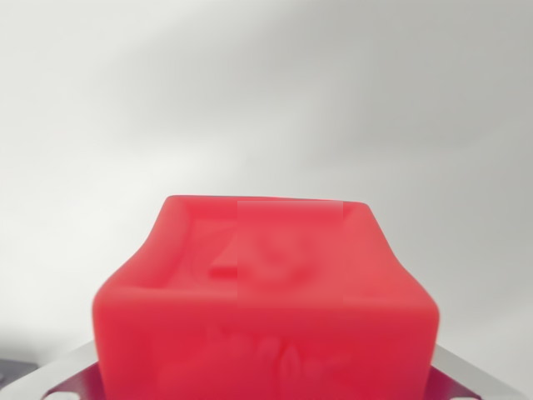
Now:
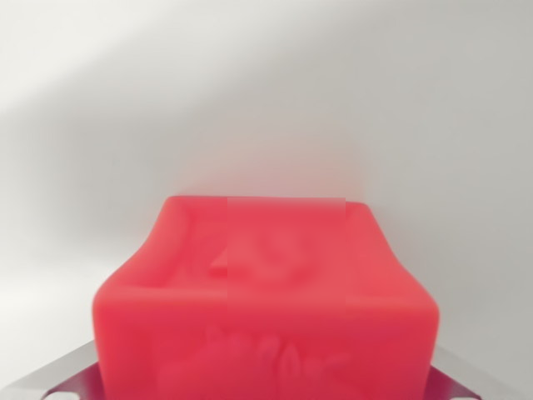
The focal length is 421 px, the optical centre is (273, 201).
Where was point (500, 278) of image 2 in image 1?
[476, 131]
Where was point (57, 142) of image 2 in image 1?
[232, 55]
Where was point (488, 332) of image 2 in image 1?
[470, 165]
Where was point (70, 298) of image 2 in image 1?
[232, 149]
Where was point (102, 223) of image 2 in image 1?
[253, 102]
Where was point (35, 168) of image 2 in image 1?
[219, 70]
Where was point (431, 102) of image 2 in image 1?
[435, 27]
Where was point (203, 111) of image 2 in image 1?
[312, 35]
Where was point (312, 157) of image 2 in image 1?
[371, 60]
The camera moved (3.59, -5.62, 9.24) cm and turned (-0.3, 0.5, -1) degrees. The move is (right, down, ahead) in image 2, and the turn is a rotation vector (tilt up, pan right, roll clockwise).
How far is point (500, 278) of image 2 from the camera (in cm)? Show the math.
Match in image 1: (476, 131)
Lens distortion: small
Corrected for the turn = (476, 131) rotated by (0.3, -0.5, 1) degrees = (473, 133)
Parallax in y = 133 - 278 = -145 px
Pixels from centre = 133 - 201 = -68 px
Depth = (focal length * move down - pixels from centre * move ahead) / parallax = (421 * (-5.62) - (-68) * 9.24) / (-145) = (-2366.02 - (-628.32)) / (-145) = -1737.7 / (-145) = 12.0 cm
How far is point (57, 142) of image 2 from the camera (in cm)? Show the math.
Match in image 1: (232, 55)
Lens distortion: small
Corrected for the turn = (232, 55) rotated by (0.3, -0.5, 1) degrees = (231, 52)
Parallax in x = 231 - 57 = 174 px
Pixels from centre = 231 - 273 = -42 px
Depth = (focal length * move right - pixels from centre * move ahead) / parallax = (421 * 3.59 - (-42) * 9.24) / 174 = (1511.39 - (-388.08)) / 174 = 1899.47 / 174 = 10.9 cm
